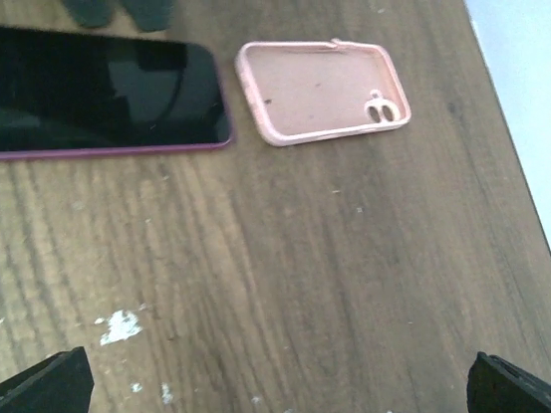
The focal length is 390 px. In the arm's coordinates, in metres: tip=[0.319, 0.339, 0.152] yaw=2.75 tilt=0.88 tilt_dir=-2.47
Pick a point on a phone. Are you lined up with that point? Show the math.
Phone: pixel (48, 94)
Going straight down, the gripper lands at: (156, 367)
Gap right in the image ≈ -0.072 m
Gap up in the image ≈ 0.136 m
Image right, in the arm's axes = (cos(yaw), sin(yaw)) = (cos(2.75), sin(2.75)) = (-0.924, 0.382)
Image up, in the arm's axes = (-sin(yaw), cos(yaw)) = (-0.382, -0.924)
Move = gap right * image right + gap up * image up = -0.072 * (-0.924, 0.382) + 0.136 * (-0.382, -0.924) = (0.015, -0.153) m
New position = tip + move = (0.319, 0.339) + (0.015, -0.153) = (0.334, 0.186) m
Distance to move = sqrt(0.015^2 + (-0.153)^2) = 0.154 m
Lined up (within 0.02 m)? 0.154 >= 0.02, so no
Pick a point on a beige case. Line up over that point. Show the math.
Beige case: pixel (309, 90)
Going straight down, the gripper lands at: (156, 367)
Gap right in the image ≈ 0.092 m
Gap up in the image ≈ 0.202 m
Image right, in the arm's axes = (cos(yaw), sin(yaw)) = (cos(2.75), sin(2.75)) = (-0.924, 0.382)
Image up, in the arm's axes = (-sin(yaw), cos(yaw)) = (-0.382, -0.924)
Move = gap right * image right + gap up * image up = 0.092 * (-0.924, 0.382) + 0.202 * (-0.382, -0.924) = (-0.162, -0.152) m
New position = tip + move = (0.319, 0.339) + (-0.162, -0.152) = (0.157, 0.187) m
Distance to move = sqrt((-0.162)^2 + (-0.152)^2) = 0.222 m
Lined up before the move (within 0.02 m)? 0.222 >= 0.02, so no
